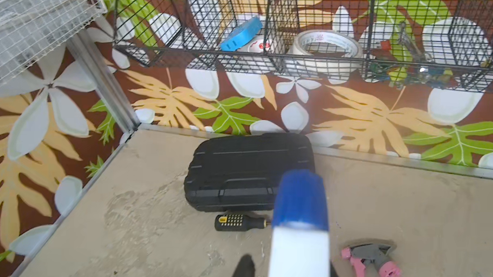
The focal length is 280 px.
Input: If the image were mistakenly rotated a full 360 degrees, which side of centre would the grey-and-pink nozzle land on, left or right?
Output: right
Input: After a horizontal flip of this frame, like a selfie preview, where would the grey-and-pink nozzle appear: right or left?
Output: left
